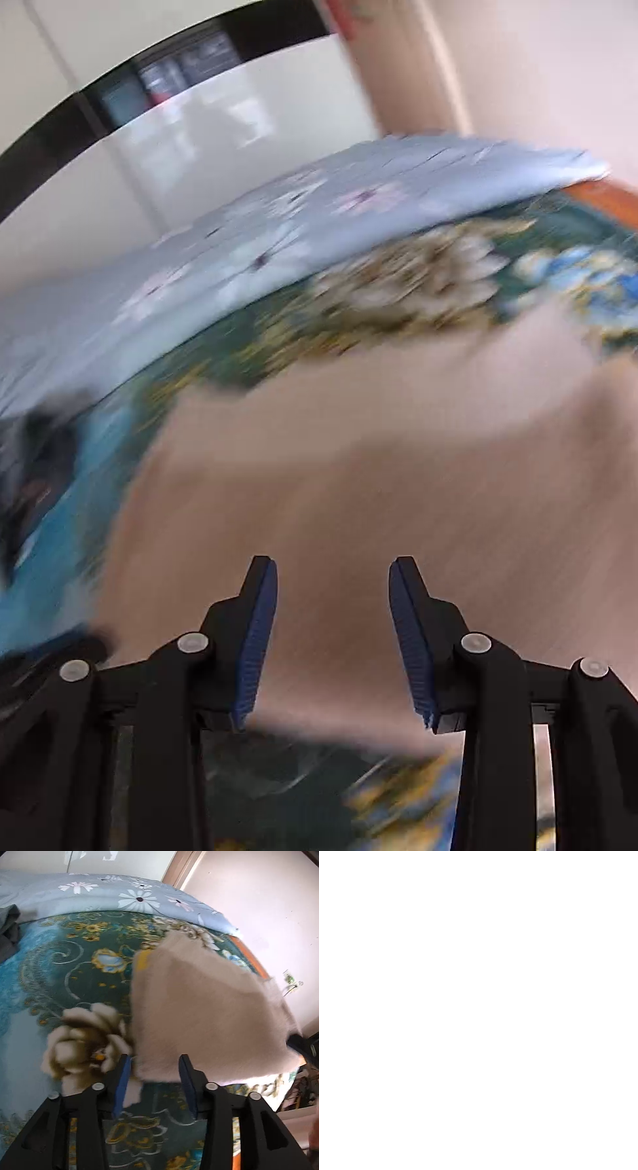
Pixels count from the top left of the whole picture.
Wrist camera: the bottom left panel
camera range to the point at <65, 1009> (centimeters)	20
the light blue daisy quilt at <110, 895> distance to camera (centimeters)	39
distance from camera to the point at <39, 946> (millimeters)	242
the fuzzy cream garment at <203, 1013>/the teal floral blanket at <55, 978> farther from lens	teal floral blanket
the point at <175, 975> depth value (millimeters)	168
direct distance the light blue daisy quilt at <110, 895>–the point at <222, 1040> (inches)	22
